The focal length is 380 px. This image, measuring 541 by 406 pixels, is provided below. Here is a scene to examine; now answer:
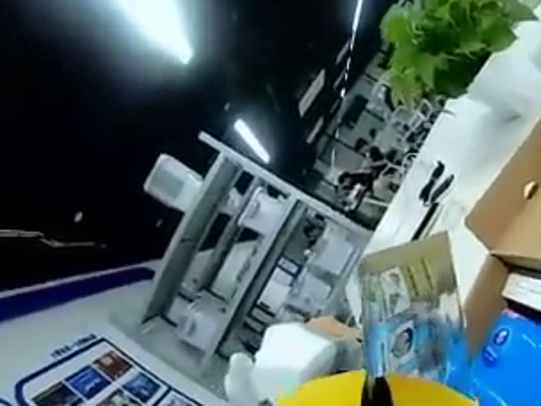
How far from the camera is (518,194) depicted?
36.7cm

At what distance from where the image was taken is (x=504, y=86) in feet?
1.948

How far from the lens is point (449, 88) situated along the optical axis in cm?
63.8

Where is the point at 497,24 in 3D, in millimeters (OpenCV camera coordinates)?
(375, -321, 507)

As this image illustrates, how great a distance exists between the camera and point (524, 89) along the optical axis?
58.5cm

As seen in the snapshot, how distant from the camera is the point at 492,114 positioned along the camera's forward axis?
2.965 ft

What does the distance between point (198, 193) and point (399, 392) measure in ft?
7.313

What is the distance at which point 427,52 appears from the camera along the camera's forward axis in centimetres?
61.6

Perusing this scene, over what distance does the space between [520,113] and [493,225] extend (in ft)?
1.631

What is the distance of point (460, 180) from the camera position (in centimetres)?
92.6

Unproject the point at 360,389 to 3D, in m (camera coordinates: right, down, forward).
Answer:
(0.023, 0.052, 0.093)

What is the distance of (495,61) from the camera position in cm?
57.3

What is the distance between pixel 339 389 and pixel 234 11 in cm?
342.2

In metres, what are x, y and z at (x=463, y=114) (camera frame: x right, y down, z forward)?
(0.730, -0.349, 1.273)

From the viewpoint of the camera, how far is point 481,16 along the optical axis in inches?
20.37
